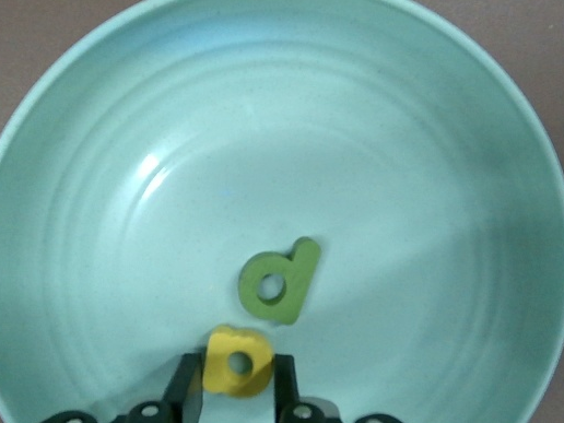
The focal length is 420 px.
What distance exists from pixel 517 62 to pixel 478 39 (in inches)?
0.70

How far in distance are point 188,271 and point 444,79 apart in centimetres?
11.0

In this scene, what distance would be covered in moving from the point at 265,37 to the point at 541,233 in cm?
11.6

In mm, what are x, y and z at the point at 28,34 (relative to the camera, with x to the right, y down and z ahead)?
(-88, -61, 144)

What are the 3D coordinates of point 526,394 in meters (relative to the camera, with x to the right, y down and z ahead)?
(0.088, 0.066, 0.151)

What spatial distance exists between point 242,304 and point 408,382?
0.244ft

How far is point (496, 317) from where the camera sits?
161 mm

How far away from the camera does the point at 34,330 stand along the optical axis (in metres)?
0.139

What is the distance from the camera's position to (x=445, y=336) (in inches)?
6.51

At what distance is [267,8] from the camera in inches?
5.23

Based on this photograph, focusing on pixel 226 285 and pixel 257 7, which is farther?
pixel 226 285

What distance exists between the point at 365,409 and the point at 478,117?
117 mm

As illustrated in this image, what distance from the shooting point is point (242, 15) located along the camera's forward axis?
13.4 cm

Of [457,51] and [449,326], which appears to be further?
[449,326]

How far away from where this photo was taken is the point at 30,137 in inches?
4.96

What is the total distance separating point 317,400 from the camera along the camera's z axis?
0.533ft

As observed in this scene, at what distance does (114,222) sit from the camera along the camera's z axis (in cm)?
14.8

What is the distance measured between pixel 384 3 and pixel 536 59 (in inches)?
2.94

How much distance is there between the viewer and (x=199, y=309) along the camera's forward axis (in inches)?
6.10

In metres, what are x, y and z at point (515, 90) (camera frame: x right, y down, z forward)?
(0.073, -0.038, 0.136)
